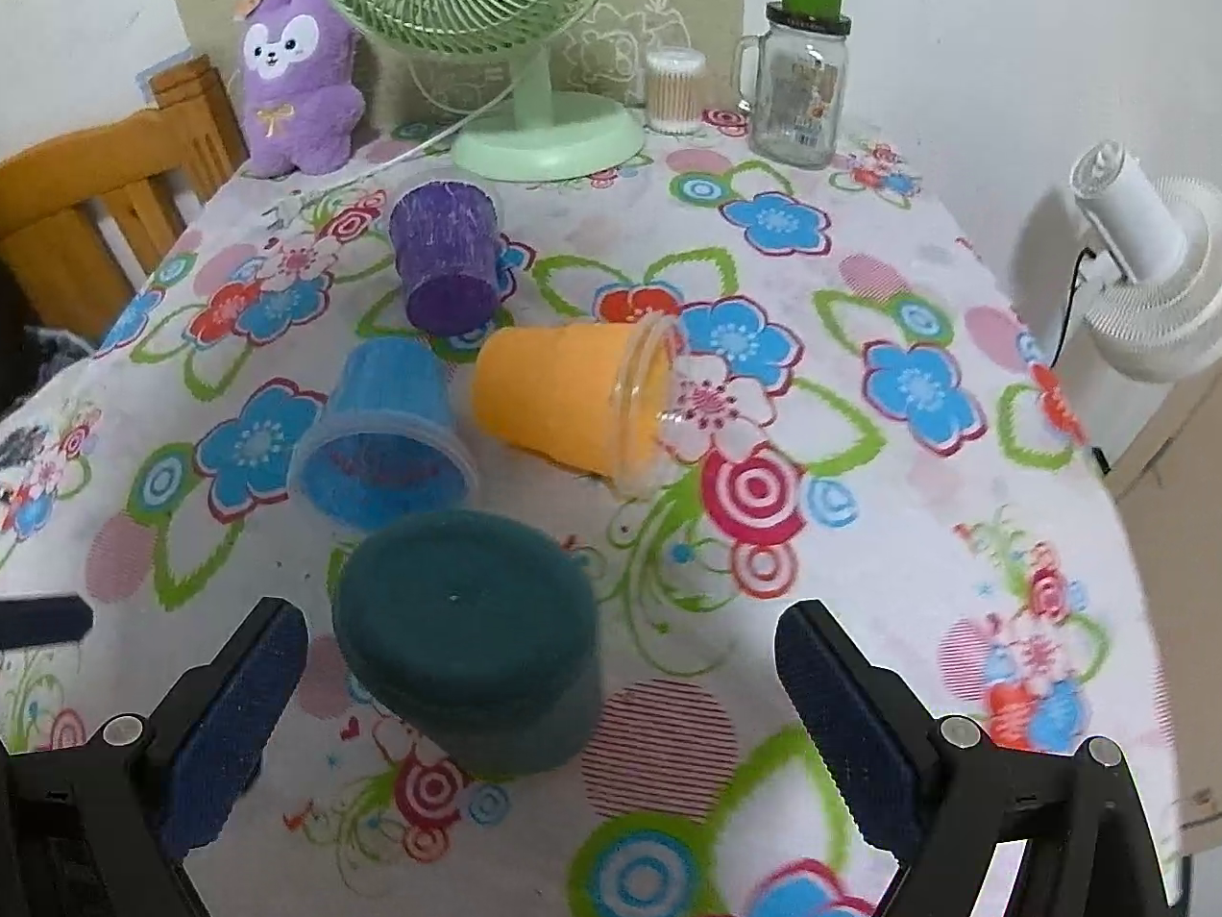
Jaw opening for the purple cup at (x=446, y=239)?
59 millimetres

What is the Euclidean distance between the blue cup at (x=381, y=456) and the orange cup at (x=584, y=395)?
110 millimetres

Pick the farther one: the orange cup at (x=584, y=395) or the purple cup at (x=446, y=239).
the purple cup

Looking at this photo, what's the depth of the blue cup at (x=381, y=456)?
282 millimetres

